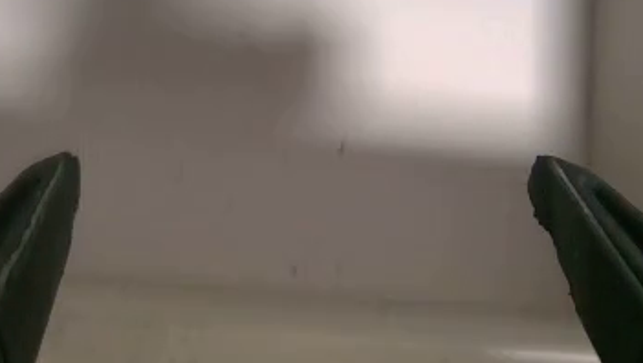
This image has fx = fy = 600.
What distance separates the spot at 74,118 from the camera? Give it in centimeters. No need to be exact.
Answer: 26
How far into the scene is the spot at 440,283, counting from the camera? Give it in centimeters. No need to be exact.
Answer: 29
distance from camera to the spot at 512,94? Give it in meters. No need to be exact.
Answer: 0.29
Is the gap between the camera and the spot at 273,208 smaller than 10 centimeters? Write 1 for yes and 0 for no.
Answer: 0
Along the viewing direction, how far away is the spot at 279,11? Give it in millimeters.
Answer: 279
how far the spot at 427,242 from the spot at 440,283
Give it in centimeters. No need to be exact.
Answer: 2
